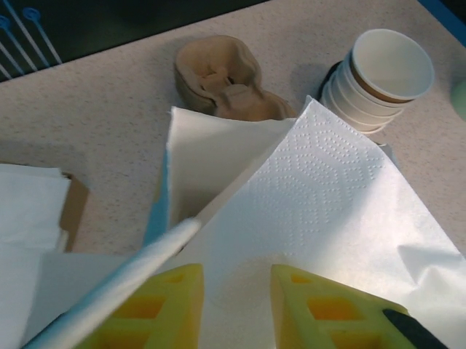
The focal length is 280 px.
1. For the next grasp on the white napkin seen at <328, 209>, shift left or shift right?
right
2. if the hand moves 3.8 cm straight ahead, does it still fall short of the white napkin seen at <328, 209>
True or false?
false
